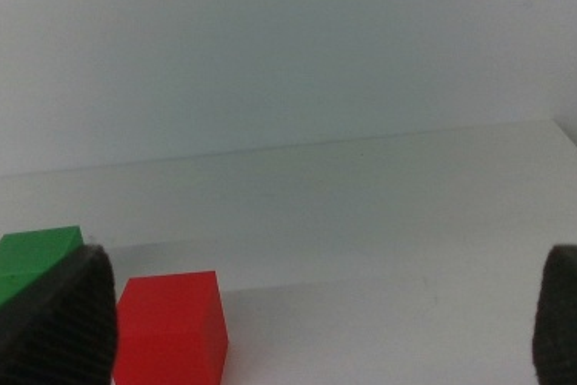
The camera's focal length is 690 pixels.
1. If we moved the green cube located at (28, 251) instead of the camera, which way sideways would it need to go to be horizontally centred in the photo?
Right
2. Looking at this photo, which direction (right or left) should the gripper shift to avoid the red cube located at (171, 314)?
Right
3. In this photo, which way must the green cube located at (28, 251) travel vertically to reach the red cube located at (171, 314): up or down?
Down
